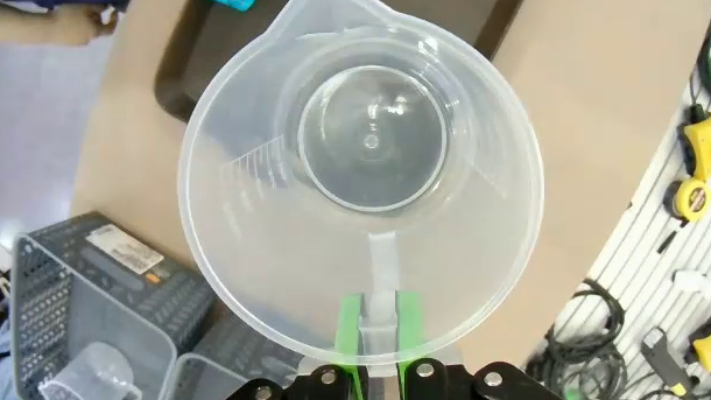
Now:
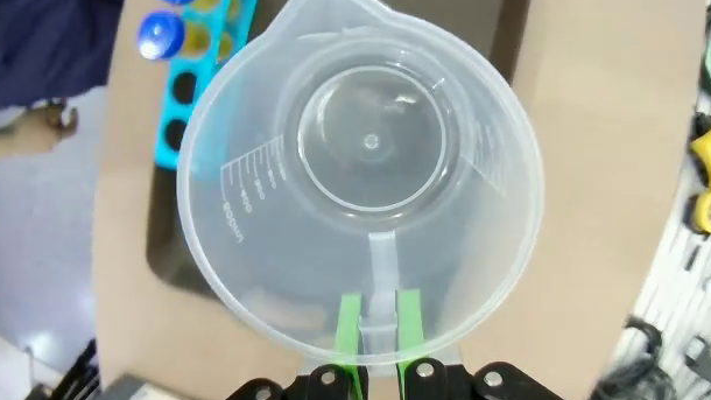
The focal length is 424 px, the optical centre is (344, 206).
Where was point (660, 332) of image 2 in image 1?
[623, 311]
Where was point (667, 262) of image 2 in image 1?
[642, 238]
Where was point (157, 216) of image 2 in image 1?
[177, 42]
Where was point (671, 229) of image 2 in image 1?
[651, 206]
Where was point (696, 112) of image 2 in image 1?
[693, 102]
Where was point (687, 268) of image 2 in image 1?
[659, 251]
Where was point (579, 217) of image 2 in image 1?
[566, 136]
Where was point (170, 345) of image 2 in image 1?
[148, 183]
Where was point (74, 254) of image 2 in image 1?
[62, 142]
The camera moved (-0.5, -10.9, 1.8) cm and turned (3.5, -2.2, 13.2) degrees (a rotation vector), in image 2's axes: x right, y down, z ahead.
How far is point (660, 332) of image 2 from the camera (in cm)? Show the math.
In image 1: (623, 311)
Lens distortion: too large to triangulate
Estimated depth ≈ 51.2 cm
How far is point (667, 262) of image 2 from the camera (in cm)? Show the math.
In image 1: (642, 238)
Lens distortion: too large to triangulate
Estimated depth ≈ 49.2 cm
